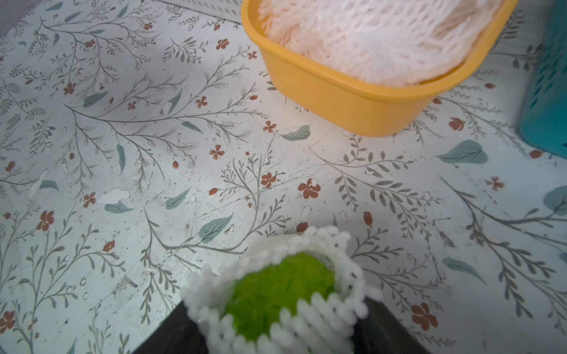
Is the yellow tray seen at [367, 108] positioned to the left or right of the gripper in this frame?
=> Right
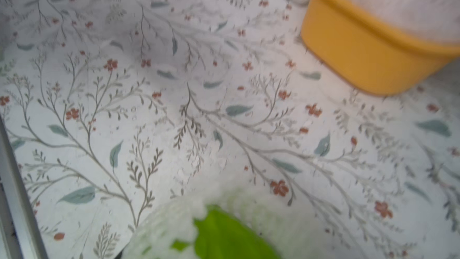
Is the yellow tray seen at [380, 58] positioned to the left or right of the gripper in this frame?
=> Right
